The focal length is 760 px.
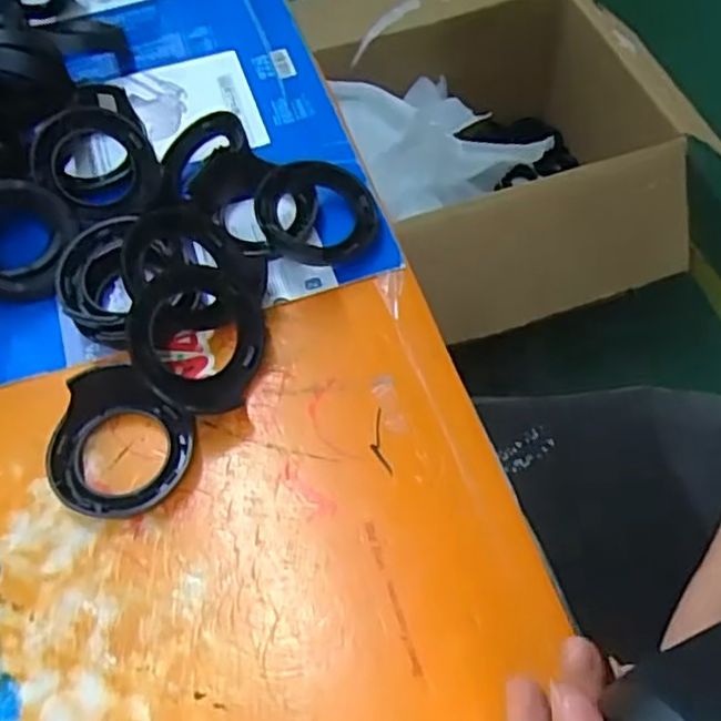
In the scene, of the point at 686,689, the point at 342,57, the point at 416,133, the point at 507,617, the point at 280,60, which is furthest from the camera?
the point at 342,57

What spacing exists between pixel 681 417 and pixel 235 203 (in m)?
0.267

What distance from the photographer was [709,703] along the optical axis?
0.639ft

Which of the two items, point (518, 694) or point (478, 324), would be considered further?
point (478, 324)

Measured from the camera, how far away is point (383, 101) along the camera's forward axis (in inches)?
39.67

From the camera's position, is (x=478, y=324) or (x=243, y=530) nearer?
(x=243, y=530)

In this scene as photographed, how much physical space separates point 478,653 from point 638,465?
0.173 metres

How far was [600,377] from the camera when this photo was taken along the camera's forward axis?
1328 millimetres

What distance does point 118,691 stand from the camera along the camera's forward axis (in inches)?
11.36

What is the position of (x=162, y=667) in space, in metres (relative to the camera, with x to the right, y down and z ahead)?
(-0.076, 0.118, 0.292)

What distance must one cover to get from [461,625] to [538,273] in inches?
30.26

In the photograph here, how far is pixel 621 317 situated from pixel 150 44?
96.3 centimetres

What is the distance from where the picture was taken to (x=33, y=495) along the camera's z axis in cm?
33.2

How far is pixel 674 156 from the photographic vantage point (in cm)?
100.0

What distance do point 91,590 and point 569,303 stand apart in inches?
33.78

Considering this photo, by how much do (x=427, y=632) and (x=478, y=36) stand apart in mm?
1100

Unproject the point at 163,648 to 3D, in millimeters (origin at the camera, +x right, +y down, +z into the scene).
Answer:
(-77, 112, 296)

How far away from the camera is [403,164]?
1.011m

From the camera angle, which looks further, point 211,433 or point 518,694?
point 211,433

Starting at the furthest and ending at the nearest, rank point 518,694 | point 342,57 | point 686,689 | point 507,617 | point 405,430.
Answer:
point 342,57 > point 405,430 > point 507,617 > point 518,694 > point 686,689

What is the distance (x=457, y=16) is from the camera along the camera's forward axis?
3.862ft

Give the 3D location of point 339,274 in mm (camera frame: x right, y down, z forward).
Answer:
(-10, -43, 385)

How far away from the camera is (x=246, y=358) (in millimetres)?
355
